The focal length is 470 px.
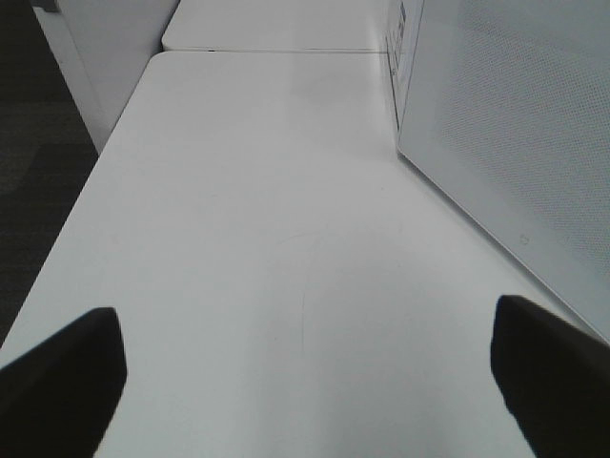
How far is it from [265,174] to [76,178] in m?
1.173

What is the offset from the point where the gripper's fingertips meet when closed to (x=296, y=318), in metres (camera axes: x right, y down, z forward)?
(-0.005, 0.062, 0.281)

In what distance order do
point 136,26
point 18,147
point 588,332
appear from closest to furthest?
point 588,332, point 136,26, point 18,147

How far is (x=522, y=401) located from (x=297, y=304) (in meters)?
0.310

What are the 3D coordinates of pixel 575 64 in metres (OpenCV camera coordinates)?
(0.178, -0.094, 0.311)

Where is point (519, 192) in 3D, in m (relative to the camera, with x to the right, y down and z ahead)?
(0.181, -0.013, 0.396)

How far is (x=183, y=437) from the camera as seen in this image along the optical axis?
0.339 meters

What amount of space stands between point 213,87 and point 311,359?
40.7 cm

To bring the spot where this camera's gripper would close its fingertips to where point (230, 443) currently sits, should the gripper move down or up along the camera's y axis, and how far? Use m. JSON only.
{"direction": "down", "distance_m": 0.134}

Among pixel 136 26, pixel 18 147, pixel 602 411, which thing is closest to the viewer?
pixel 602 411

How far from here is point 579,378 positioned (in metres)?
0.087

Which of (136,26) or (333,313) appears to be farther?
(136,26)

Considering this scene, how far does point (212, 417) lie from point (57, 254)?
0.737ft

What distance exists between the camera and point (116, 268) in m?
0.439

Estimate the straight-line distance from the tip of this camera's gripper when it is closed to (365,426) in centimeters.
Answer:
25.8

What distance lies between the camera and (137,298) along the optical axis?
16.42 inches

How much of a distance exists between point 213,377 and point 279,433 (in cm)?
6.8

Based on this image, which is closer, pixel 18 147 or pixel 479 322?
pixel 479 322

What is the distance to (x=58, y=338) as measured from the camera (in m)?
0.100

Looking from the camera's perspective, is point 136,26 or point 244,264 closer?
point 244,264

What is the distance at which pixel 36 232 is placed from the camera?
134.2 centimetres

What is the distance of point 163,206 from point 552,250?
367mm

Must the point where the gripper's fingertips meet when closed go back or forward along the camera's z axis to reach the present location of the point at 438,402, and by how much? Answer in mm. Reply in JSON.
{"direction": "forward", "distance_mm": 232}

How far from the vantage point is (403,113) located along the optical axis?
0.497 m

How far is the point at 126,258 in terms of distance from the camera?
447mm

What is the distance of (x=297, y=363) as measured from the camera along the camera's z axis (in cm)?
37.5

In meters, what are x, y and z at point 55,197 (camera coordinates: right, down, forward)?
(-0.748, -0.031, 1.434)
